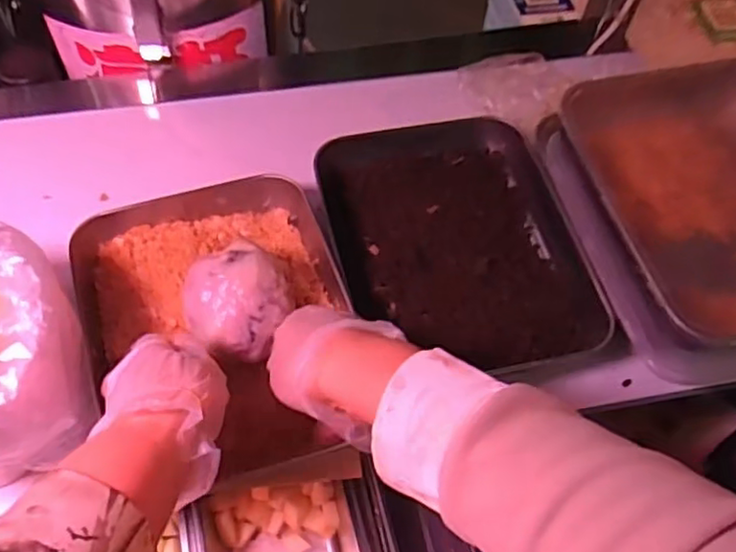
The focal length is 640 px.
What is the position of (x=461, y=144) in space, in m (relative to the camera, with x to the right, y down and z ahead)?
(0.085, -0.117, 0.625)

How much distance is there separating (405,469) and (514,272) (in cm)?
28.1

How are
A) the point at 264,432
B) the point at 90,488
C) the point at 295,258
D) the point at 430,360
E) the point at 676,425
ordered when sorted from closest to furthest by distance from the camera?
the point at 90,488 < the point at 430,360 < the point at 264,432 < the point at 295,258 < the point at 676,425

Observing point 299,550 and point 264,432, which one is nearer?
point 264,432

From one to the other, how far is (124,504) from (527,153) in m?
0.476

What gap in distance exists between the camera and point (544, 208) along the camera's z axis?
59.4cm

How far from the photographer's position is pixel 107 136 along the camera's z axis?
0.688 m

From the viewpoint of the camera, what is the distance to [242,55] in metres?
0.747

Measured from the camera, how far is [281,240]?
563 mm

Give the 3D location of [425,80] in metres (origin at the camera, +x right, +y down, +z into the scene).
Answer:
(0.054, -0.184, 0.668)

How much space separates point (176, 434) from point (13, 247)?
0.629 ft

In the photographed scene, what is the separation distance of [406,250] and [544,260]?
11.7 centimetres

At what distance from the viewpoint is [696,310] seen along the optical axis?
47.6 cm

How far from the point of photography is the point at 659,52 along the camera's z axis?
4.291 ft

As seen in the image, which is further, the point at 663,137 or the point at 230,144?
the point at 230,144

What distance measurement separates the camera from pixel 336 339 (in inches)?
13.53

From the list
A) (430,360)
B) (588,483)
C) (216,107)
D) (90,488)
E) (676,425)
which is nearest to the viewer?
(588,483)

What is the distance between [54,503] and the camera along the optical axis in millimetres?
261

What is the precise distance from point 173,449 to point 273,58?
25.50 inches

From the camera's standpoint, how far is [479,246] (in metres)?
0.563

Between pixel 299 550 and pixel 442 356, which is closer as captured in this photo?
pixel 442 356

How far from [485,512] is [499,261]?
0.310 meters

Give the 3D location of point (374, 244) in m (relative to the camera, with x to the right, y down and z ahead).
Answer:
(0.005, -0.024, 0.568)
